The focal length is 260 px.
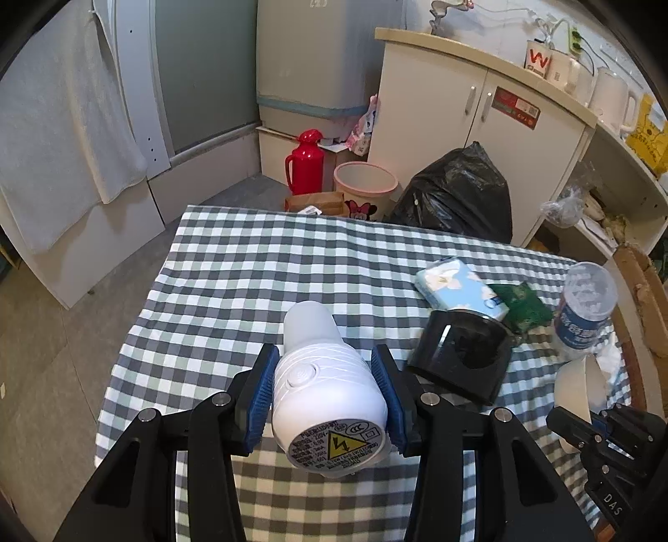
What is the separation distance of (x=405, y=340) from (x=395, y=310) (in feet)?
0.087

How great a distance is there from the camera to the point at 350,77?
68.2 centimetres

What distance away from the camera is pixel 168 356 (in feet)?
0.522

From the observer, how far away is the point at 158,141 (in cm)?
73.6

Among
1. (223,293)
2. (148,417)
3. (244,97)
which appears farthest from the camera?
(244,97)

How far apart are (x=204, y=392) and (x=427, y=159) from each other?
924mm

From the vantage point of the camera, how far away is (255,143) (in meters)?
1.119

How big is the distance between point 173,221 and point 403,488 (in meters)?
1.252

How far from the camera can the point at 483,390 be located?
136 mm

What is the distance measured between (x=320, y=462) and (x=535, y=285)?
0.994 feet

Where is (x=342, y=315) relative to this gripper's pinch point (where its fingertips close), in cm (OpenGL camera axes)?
(1.4, 1.3, -6.5)

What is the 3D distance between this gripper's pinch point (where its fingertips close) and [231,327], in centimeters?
8.6

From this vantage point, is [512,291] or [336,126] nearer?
[512,291]

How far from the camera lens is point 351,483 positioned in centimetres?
12.2

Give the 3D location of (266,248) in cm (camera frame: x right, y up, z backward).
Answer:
(-5.1, 3.4, -22.7)

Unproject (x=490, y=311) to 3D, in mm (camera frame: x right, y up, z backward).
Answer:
(129, -19, -169)

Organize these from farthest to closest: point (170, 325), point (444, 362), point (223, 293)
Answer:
point (223, 293) → point (170, 325) → point (444, 362)

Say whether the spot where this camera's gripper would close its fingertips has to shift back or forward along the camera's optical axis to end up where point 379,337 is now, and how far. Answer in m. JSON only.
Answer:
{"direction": "forward", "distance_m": 0.055}

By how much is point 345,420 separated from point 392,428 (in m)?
0.018

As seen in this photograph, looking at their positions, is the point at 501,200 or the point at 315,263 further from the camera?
the point at 501,200

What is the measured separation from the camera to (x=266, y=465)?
126 millimetres

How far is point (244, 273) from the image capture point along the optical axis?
211 millimetres

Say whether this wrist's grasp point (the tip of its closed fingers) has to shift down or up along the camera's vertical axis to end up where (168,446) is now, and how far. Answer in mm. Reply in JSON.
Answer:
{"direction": "down", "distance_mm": 18}

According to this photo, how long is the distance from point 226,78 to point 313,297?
1.129 m

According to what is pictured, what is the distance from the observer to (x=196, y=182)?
1.010 metres

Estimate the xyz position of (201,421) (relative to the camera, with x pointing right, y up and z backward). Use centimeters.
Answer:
(-3.8, -4.2, -6.5)

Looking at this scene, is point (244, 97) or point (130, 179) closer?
point (130, 179)
